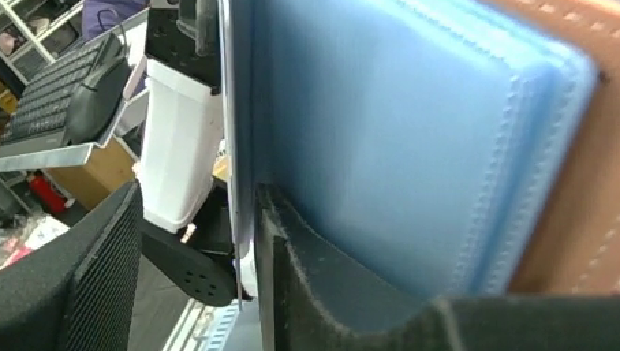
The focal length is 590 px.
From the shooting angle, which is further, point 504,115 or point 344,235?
point 344,235

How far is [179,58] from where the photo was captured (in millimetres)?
355

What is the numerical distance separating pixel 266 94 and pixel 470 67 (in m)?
0.06

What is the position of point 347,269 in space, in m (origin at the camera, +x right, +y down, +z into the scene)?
(0.005, 0.014, 0.093)

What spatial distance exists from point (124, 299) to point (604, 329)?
0.10 meters

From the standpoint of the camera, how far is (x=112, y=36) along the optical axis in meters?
0.63

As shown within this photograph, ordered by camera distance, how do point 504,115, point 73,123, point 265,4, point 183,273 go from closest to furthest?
point 504,115 < point 265,4 < point 183,273 < point 73,123

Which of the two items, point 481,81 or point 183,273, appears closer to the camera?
point 481,81

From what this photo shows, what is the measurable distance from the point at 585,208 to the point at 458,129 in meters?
0.02

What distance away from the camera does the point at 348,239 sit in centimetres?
10.9

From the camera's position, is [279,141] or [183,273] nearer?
[279,141]

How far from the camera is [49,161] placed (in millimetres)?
584

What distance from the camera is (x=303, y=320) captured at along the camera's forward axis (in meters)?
0.07

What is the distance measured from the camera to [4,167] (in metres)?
0.73

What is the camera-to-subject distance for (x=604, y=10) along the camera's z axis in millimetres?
67

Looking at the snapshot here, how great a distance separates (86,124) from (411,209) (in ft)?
1.64

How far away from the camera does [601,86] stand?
0.226 feet

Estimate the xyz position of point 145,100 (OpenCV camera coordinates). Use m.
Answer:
(-0.177, -0.080, 0.611)

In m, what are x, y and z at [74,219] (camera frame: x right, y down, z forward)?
(-1.667, 0.315, 4.005)

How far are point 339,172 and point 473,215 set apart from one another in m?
0.03

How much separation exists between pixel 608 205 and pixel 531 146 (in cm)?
1.3

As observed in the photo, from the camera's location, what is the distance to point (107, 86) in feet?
1.77

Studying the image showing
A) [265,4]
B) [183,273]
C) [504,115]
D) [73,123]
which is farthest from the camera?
[73,123]
